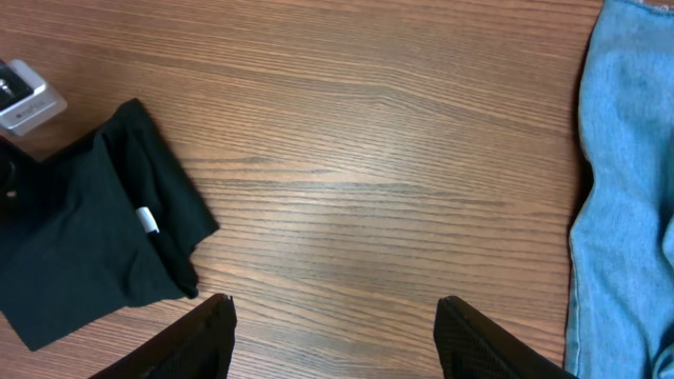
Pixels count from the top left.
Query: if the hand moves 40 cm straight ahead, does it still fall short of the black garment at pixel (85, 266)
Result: No
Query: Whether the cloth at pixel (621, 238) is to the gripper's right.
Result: Yes
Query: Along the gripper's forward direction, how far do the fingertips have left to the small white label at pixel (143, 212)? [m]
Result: About 0.234 m, forward only.
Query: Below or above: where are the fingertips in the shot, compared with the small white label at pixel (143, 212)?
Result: In the shot, the fingertips are below the small white label at pixel (143, 212).
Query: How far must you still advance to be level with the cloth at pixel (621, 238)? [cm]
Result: Close to 22.1 cm.
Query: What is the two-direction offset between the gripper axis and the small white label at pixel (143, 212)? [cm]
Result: You'd move 19.7 cm left and 9.6 cm down.
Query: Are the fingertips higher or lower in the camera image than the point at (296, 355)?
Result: The fingertips are higher in the camera image.
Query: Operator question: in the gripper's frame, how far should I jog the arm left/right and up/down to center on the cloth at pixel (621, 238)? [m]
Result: The sideways and vertical offset from the gripper's axis to the cloth at pixel (621, 238) is 0.290 m right and 0.118 m down.
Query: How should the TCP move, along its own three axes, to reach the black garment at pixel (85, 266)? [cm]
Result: The gripper should go 26.1 cm left, 15.1 cm down and 21.4 cm forward.
